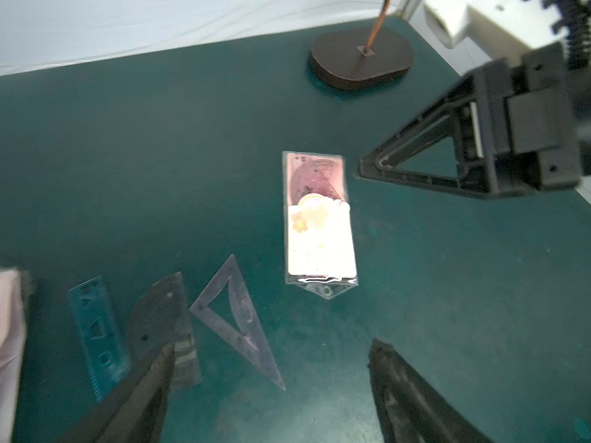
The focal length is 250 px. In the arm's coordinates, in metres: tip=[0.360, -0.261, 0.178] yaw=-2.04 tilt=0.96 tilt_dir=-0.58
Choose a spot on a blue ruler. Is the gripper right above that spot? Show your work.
Blue ruler: pixel (98, 333)
Where the gripper would land: (247, 359)
Error right in the picture ≈ -0.135 m
Error up in the picture ≈ 0.020 m
Picture right, in the arm's axes = (cos(yaw), sin(yaw)) = (cos(-2.04), sin(-2.04)) = (-0.452, -0.892)
Picture up, in the arm's axes = (-sin(yaw), cos(yaw)) = (0.892, -0.452)
Move = error right × picture right + error up × picture up = -0.135 × (-0.452, -0.892) + 0.020 × (0.892, -0.452) = (0.079, 0.111) m
New position = tip + move = (0.360, -0.261) + (0.079, 0.111) = (0.439, -0.150) m
Length of the move = √(0.079² + 0.111²) = 0.136 m
Lined up (within 0.02 m)? 0.136 ≥ 0.02, so no
